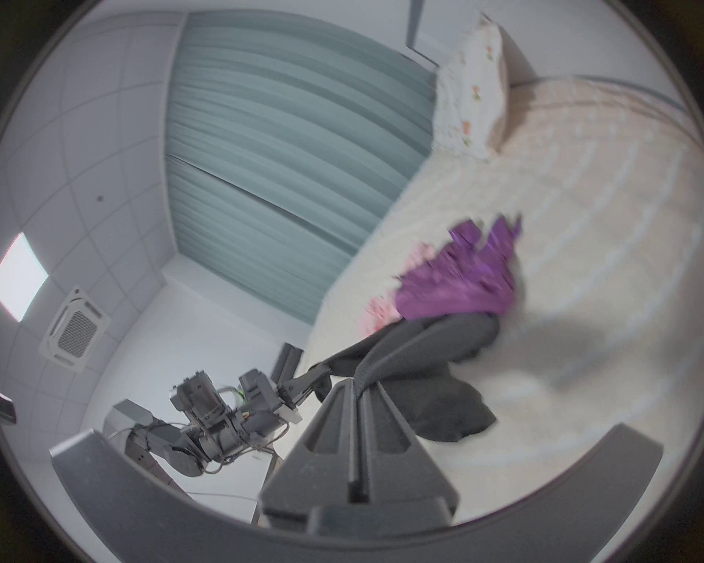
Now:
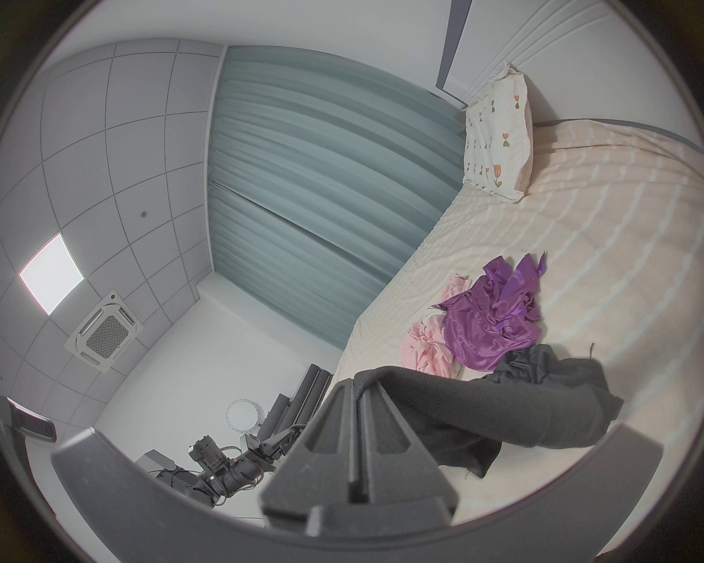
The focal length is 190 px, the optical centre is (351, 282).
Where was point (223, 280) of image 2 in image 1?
[188, 262]
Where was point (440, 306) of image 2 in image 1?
[402, 277]
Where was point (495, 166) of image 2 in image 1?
[464, 123]
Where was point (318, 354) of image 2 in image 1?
[289, 332]
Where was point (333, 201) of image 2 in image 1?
[296, 170]
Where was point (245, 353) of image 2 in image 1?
[217, 336]
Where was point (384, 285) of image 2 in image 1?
[350, 258]
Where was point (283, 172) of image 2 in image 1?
[242, 141]
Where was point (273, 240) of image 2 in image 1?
[235, 216]
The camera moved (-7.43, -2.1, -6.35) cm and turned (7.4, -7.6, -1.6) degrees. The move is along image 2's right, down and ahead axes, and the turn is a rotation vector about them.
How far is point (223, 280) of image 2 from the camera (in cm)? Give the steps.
In image 1: (188, 262)
Lens distortion: too large to triangulate
Estimated depth ≈ 302.9 cm
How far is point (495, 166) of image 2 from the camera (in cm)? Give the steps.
In image 1: (464, 123)
Lens distortion: too large to triangulate
Estimated depth ≈ 48.5 cm
